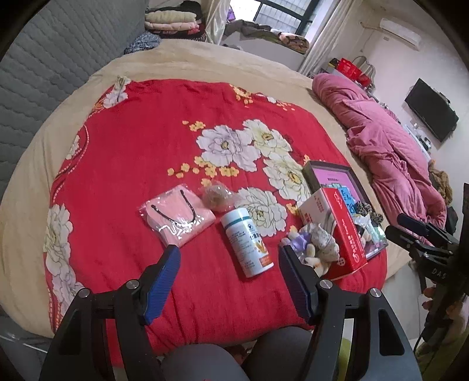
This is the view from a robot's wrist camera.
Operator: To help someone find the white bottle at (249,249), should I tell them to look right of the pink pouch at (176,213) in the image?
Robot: yes
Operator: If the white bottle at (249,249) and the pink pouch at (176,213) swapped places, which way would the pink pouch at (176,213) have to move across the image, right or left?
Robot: right
